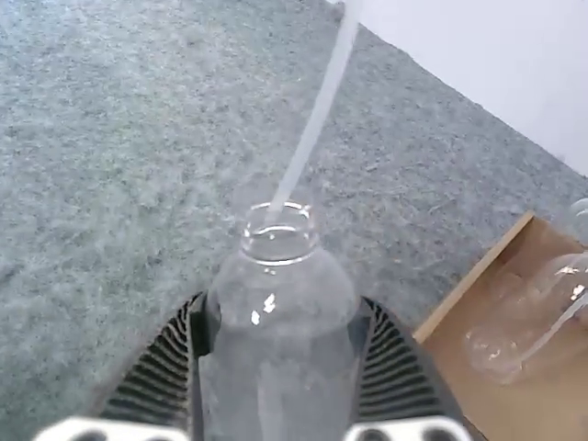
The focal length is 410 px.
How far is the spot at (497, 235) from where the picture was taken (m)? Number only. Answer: 0.334
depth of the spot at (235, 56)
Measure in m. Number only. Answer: 0.405
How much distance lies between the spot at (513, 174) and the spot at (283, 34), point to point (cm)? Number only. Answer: 27.5
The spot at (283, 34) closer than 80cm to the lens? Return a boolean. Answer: True
